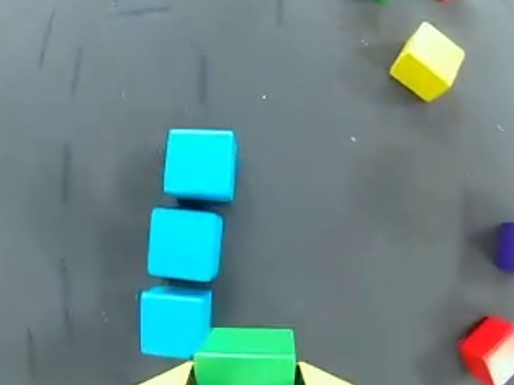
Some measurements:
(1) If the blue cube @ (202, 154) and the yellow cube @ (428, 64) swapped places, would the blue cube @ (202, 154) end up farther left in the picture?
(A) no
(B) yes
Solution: A
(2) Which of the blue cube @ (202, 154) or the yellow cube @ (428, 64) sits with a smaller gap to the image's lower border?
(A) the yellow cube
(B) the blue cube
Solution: B
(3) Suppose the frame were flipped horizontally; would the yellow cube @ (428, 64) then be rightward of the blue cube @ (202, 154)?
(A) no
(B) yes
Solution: A
